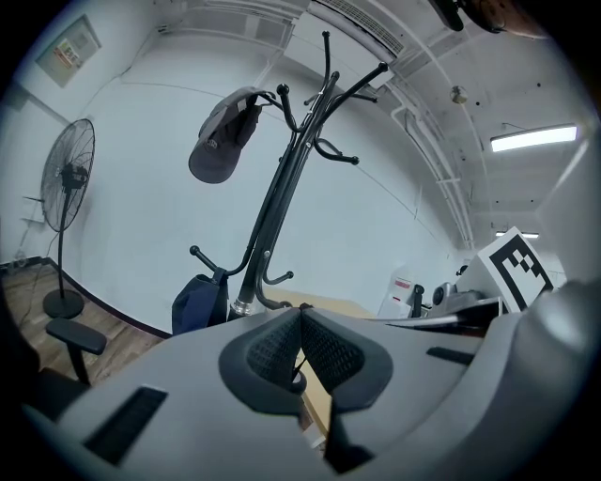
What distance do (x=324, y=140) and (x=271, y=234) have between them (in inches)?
12.63

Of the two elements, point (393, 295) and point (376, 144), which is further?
point (393, 295)

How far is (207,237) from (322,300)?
1.08m

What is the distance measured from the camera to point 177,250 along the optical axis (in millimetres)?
825

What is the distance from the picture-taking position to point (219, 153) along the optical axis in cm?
30.4

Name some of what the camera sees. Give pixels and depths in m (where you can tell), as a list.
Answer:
- coat rack (282,183): 0.273 m
- dark cap (221,142): 0.307 m
- blue bag (197,298): 0.231 m
- thin dark cord (300,365)

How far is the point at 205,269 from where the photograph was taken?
91.1cm

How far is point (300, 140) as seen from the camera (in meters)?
0.27

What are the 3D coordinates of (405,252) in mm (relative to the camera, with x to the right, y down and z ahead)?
(1602, 187, 1878)

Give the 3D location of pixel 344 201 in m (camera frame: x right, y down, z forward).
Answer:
(0.441, -0.387, 1.362)

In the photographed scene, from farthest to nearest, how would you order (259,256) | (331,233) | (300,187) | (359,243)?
(359,243) → (331,233) → (300,187) → (259,256)

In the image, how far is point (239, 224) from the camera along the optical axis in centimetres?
99.3

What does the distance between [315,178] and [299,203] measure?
300 mm

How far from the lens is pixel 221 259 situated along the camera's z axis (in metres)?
0.95

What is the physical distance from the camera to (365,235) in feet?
4.94

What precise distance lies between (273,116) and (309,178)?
0.67 metres

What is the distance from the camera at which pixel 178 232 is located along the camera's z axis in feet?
2.70

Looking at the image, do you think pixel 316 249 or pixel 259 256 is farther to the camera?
pixel 316 249
